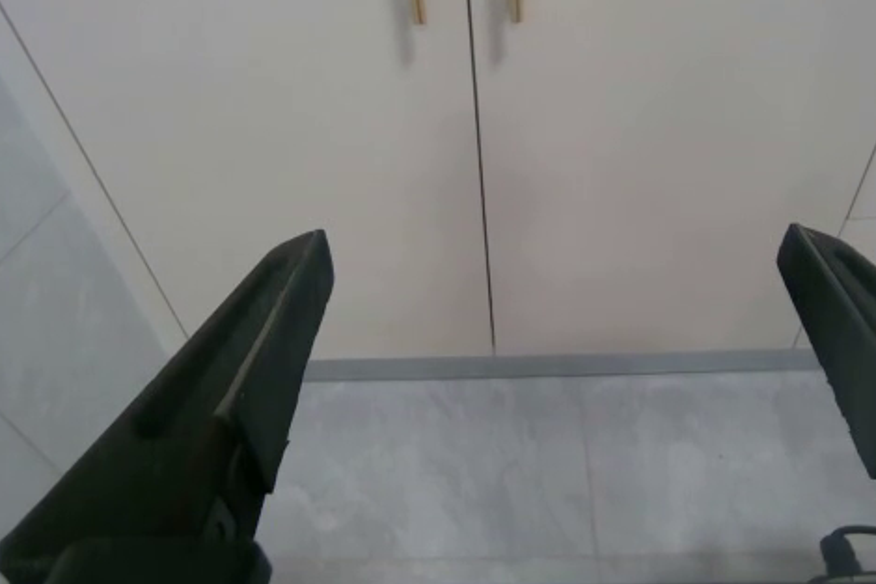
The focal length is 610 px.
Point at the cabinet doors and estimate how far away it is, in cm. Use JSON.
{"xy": [668, 120], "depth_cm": 60.5}
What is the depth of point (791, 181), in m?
0.660
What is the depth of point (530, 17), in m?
0.530
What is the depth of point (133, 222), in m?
0.660
